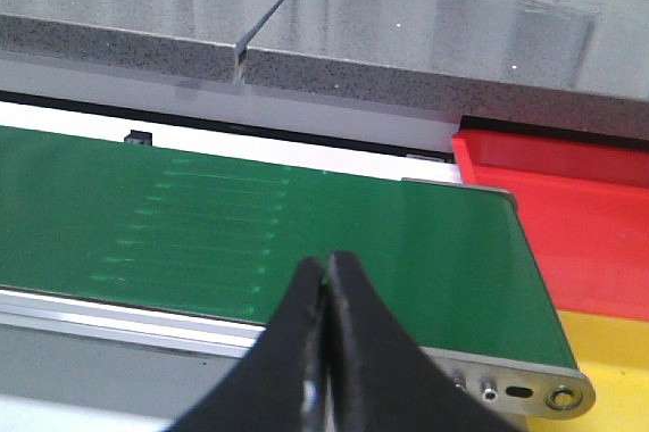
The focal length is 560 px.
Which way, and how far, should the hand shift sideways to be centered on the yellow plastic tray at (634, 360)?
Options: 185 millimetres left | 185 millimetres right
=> 185 millimetres right
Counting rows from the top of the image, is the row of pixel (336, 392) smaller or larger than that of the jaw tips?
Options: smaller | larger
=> larger
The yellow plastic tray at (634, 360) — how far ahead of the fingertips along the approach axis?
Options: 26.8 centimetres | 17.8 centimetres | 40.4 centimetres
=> 17.8 centimetres
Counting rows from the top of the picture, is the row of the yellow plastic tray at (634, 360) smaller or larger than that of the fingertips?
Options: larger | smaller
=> larger
